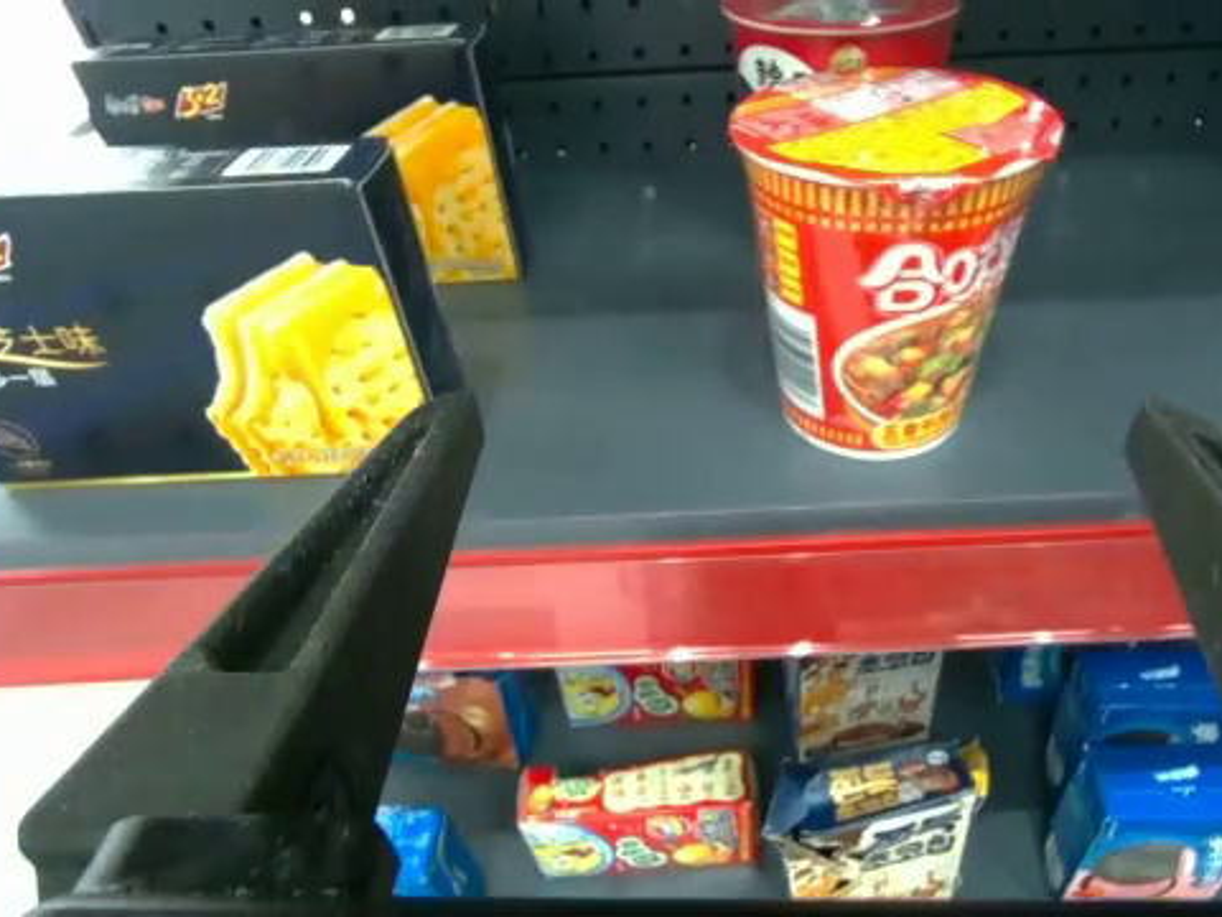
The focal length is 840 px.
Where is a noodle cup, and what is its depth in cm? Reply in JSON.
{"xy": [899, 156], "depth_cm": 21.6}
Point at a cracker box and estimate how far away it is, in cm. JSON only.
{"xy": [650, 816], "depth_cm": 53.9}
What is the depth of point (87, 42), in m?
0.447
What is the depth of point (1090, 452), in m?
0.281
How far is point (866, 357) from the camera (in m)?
0.251
